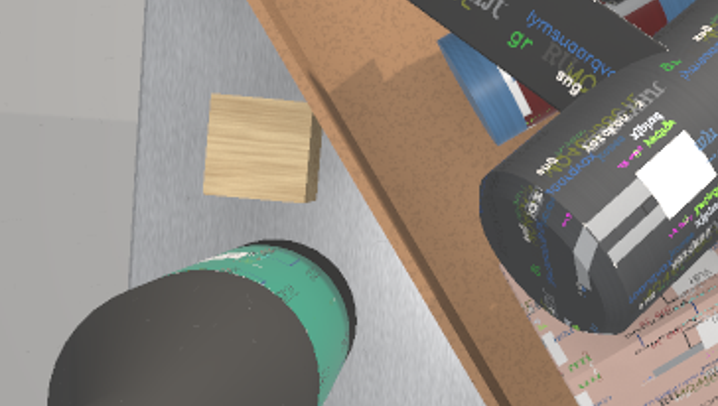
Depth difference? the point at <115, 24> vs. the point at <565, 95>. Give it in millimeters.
1069
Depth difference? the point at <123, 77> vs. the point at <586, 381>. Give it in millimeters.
1061
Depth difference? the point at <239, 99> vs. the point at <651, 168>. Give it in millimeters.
119
